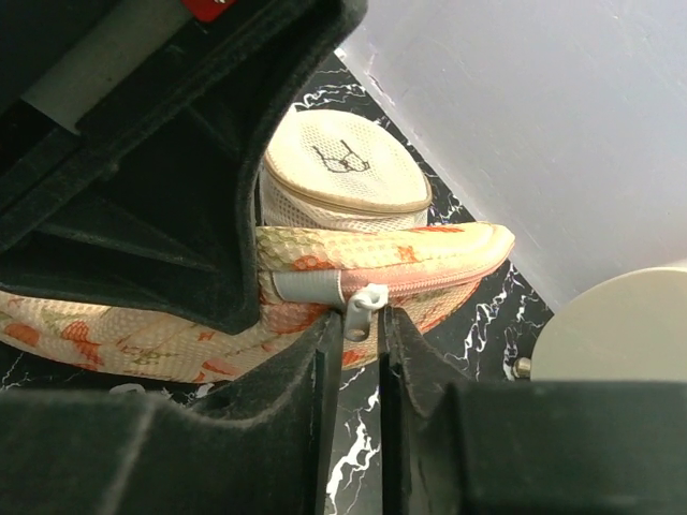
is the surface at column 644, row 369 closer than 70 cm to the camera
yes
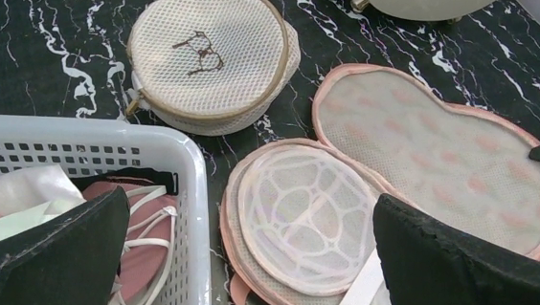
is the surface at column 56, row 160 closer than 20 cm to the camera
no
